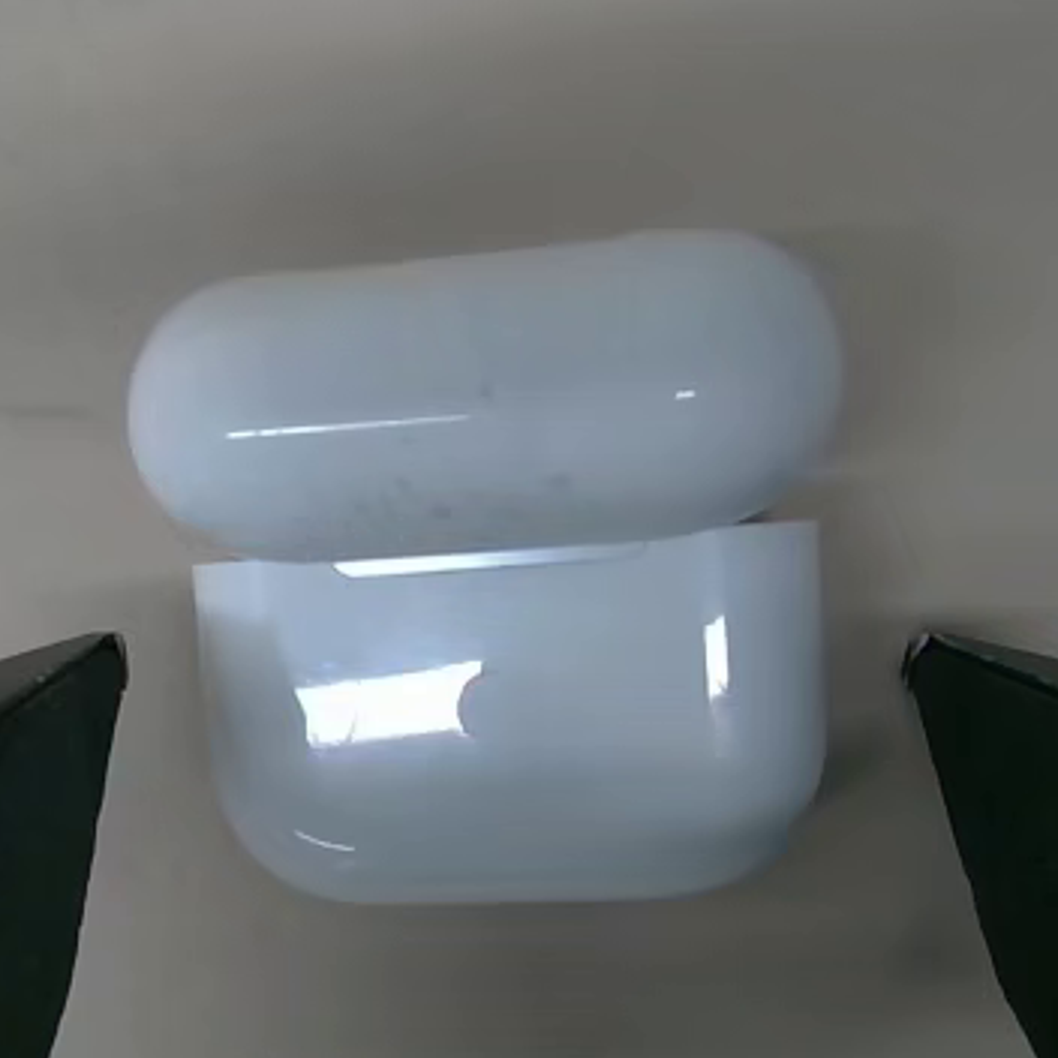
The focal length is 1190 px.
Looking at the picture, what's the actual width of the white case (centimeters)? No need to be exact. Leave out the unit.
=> 5
